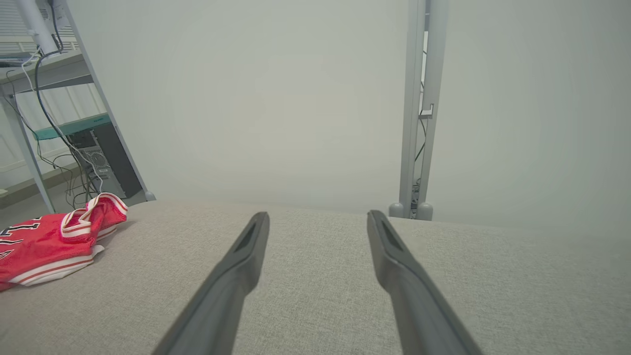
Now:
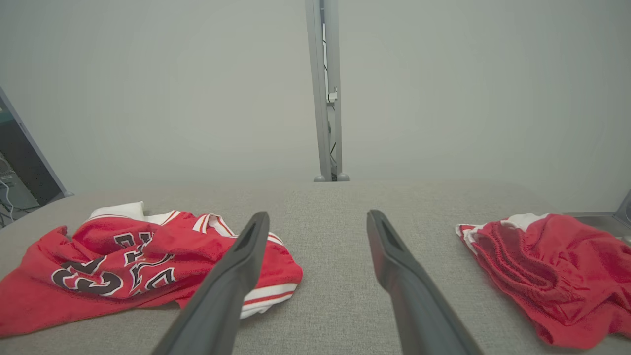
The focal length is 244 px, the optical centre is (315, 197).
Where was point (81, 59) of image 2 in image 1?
[171, 69]
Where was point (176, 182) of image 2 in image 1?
[244, 194]
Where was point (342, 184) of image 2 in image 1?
[445, 230]
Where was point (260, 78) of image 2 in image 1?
[343, 92]
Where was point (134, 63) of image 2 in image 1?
[218, 75]
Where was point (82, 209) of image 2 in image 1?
[155, 221]
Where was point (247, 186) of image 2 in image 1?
[322, 216]
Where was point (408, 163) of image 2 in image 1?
[515, 201]
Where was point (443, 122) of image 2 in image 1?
[574, 154]
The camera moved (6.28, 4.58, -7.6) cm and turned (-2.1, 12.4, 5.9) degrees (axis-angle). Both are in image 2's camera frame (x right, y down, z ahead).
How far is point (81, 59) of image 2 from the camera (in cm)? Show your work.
Match in image 1: (171, 69)
Lens distortion: too large to triangulate
Depth by eye ≈ 65.3 cm
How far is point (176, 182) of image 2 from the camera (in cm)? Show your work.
Match in image 1: (244, 194)
Lens distortion: small
Without the rotation = (244, 194) rotated by (2.1, -12.4, -5.9) degrees = (181, 195)
Disparity in y = 195 − 182 = 13 px
Pixels from centre = 195 − 197 = -2 px
Depth = (focal length × move down − pixels from centre × move ahead) / disparity = (244 × 4.58 − (-2) × (-7.6)) / 13 = (1117.52 − 15.2) / 13 = 1102.32 / 13 = 84.8 cm
